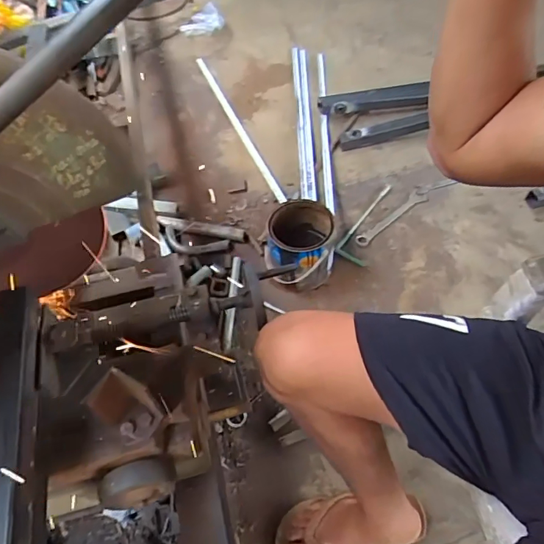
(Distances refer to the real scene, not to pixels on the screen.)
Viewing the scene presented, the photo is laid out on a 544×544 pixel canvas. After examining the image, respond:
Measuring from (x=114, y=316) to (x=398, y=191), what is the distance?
36.63 inches

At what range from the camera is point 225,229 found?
4.105 feet

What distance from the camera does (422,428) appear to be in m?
0.53

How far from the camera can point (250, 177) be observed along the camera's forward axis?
54.97 inches

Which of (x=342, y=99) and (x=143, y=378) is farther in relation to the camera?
(x=342, y=99)

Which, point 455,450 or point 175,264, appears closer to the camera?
point 455,450

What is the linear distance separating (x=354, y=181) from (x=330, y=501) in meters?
0.88

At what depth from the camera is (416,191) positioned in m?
1.30

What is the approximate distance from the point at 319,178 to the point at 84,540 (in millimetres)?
1048

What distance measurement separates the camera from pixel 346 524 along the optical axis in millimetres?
806

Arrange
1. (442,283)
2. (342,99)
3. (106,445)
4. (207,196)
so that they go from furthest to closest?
1. (342,99)
2. (207,196)
3. (442,283)
4. (106,445)

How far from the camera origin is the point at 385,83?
5.416 ft

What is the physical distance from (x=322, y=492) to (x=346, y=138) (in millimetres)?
1011

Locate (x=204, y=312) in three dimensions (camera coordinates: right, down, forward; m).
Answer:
(-0.093, 0.056, 0.621)

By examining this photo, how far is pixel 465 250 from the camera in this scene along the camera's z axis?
1.18 metres

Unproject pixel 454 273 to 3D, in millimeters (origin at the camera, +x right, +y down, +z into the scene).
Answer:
(453, 4, 1125)

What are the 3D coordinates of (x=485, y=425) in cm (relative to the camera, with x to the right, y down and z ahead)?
(23.3, 16.7, 49.4)

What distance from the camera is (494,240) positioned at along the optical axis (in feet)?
3.87

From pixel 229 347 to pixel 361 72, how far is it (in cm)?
119.8

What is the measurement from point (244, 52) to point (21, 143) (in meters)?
1.62

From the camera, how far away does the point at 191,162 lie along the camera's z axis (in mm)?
1425

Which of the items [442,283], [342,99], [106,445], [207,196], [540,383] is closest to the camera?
[540,383]

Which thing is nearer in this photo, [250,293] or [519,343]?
[519,343]
